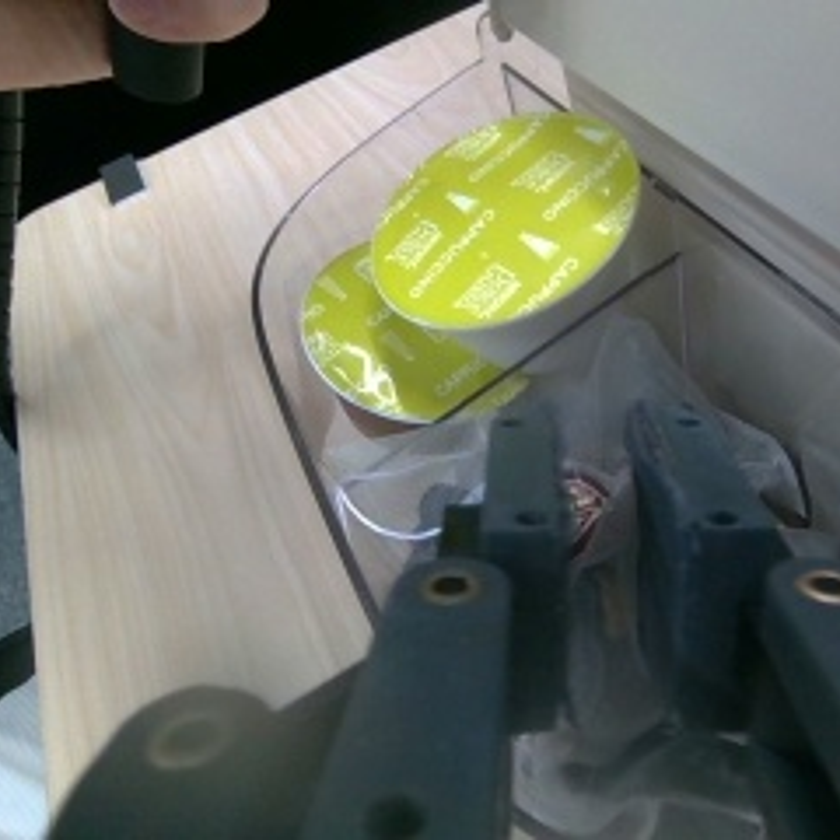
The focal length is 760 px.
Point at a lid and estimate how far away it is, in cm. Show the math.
Pixel: (505, 222)
Endpoints: (379, 284), (633, 157)
Size in the image = sqrt((633 - 379)^2 + (284 - 157)^2) = 284 px
Real size: about 5.2 cm
Distance from the camera = focal length * real size / size in the image = 760 * 5.2 / 284 = 13.9 cm
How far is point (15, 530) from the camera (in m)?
1.23
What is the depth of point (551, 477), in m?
0.09
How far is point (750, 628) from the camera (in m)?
0.08
